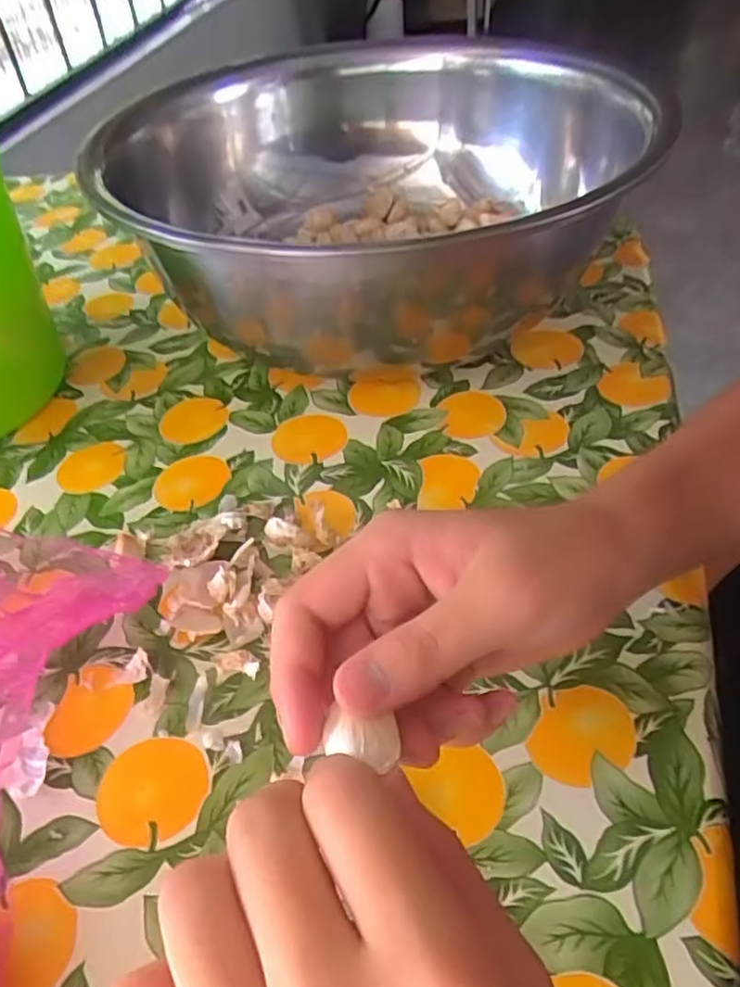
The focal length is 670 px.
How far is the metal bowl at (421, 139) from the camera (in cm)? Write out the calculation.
Opposite edges: (78, 182), (677, 135)
Real size ≈ 45.7 cm
Apparent size = √((677 - 78)² + (182 - 135)²) = 601 px
Depth = focal length · real size / apparent size = 670 · 45.7 / 601 = 50.9 cm
